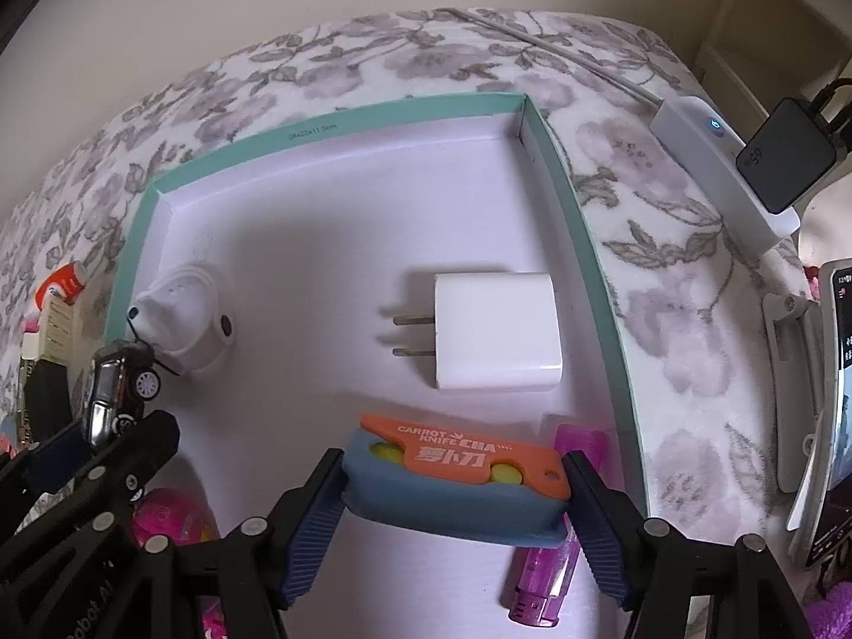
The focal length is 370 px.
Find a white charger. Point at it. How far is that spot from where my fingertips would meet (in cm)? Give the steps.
Where the fingertips would meet: at (455, 457), depth ≈ 12.9 cm
White charger: at (496, 320), depth ≈ 12.1 cm
Forward = object depth − fingertip depth = 12.1 − 12.9 = -0.8 cm
Right of the fingertips ≈ 1.4 cm
Down from the fingertips ≈ -4.9 cm
Distance = √(forward² + right² + down²) = √((-0.8)² + 1.4² + (-4.9)²) = 5.2 cm
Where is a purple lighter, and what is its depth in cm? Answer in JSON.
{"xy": [542, 585], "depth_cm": 11.4}
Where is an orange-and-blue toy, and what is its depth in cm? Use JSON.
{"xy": [414, 475], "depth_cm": 9.7}
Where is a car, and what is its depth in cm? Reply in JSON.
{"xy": [138, 379], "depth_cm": 10.8}
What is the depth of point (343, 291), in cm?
15.4
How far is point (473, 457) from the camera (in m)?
0.102
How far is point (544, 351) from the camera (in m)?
0.118
